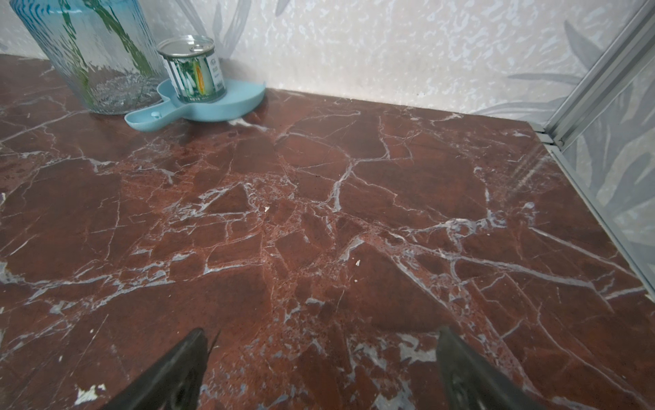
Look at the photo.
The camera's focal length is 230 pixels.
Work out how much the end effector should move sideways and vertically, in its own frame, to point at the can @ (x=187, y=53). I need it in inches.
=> 7.0 in left, then 4.8 in up
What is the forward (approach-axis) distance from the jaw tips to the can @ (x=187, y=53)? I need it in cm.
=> 29.2 cm
